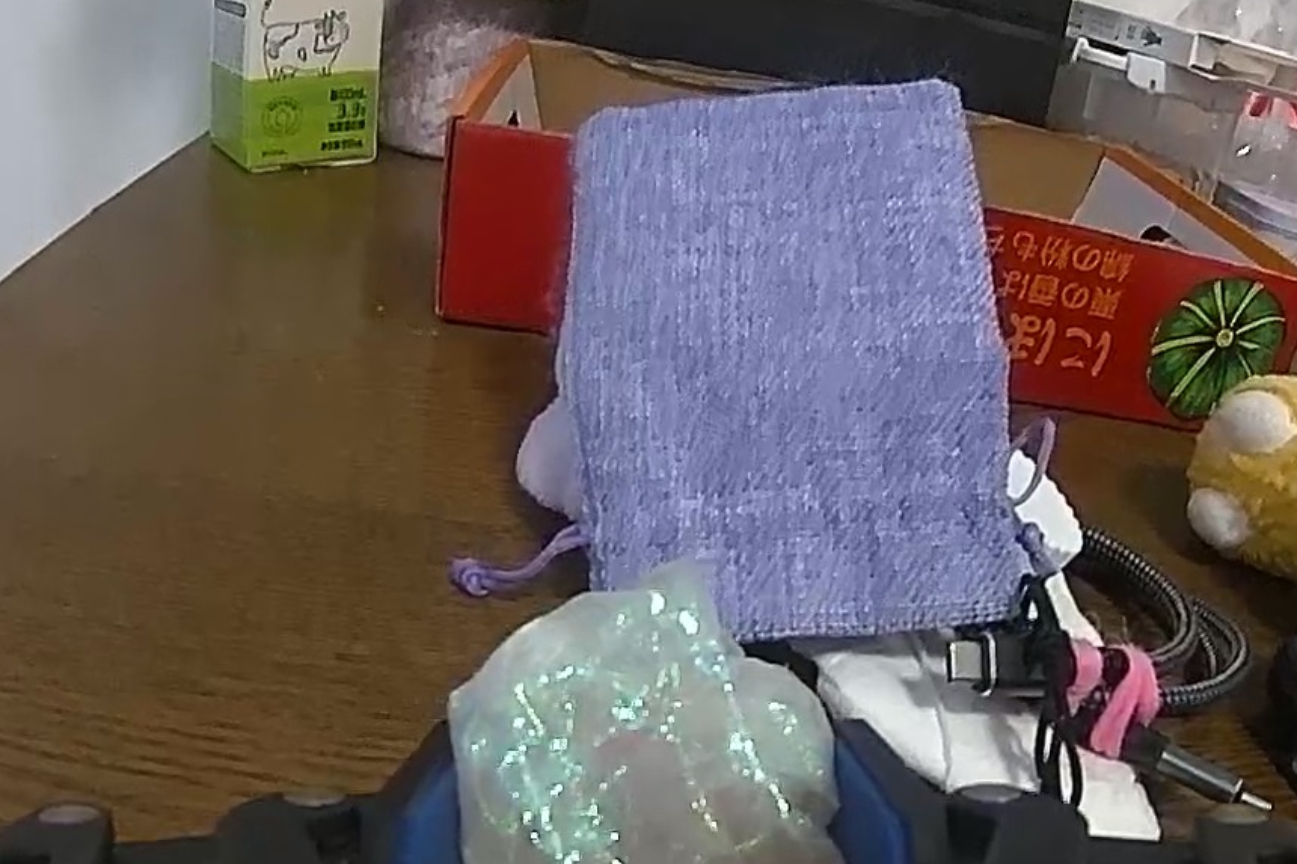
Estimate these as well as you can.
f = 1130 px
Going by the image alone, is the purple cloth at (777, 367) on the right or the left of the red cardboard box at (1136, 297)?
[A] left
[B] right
[A]
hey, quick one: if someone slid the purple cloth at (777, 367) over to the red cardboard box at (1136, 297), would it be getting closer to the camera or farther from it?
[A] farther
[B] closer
[A]
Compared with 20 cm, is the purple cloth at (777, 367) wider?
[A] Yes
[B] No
[B]
